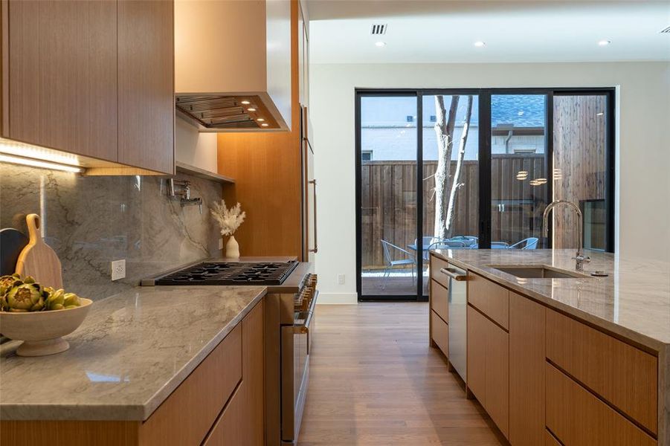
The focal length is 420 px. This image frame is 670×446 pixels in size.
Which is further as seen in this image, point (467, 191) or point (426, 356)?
point (467, 191)

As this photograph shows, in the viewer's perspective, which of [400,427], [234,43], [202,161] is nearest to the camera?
[234,43]

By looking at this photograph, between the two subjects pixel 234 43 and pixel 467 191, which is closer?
pixel 234 43

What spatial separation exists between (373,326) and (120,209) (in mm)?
3100

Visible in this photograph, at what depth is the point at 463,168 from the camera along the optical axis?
559 centimetres

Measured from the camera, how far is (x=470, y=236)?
562 cm

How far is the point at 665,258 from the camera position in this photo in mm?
5504

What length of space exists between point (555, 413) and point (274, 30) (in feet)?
6.79

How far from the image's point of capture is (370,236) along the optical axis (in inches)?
222

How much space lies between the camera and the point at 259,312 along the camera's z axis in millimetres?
1781

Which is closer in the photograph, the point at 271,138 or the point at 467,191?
the point at 271,138

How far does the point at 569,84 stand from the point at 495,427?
484cm

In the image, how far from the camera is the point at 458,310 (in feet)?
9.39

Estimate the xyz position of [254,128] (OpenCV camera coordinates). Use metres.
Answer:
(-0.50, -0.59, 2.64)

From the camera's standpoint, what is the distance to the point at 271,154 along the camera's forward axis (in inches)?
127

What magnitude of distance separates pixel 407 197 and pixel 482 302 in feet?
11.0

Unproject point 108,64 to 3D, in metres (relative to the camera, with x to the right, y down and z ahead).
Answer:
(-0.60, -0.42, 1.12)

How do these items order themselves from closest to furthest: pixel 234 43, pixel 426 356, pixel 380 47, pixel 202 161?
pixel 234 43, pixel 202 161, pixel 426 356, pixel 380 47

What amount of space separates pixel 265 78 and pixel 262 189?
144cm

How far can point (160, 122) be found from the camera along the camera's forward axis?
147 cm

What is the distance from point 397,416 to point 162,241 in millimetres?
1645

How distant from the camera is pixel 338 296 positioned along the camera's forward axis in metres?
5.45

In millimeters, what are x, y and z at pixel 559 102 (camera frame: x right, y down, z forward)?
(2980, -1603, 5613)
